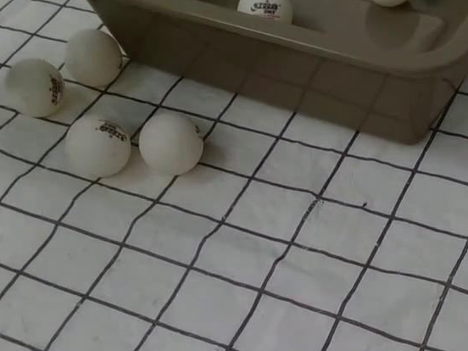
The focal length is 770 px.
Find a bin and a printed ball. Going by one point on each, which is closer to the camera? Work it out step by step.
Bin: pixel (365, 65), depth ≈ 42.9 cm
Printed ball: pixel (33, 78), depth ≈ 54.0 cm
Comparison: 42.9 < 54.0
Closer to the camera: bin
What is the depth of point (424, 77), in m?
0.422
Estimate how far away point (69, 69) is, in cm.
57.1
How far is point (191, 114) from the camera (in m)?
0.549
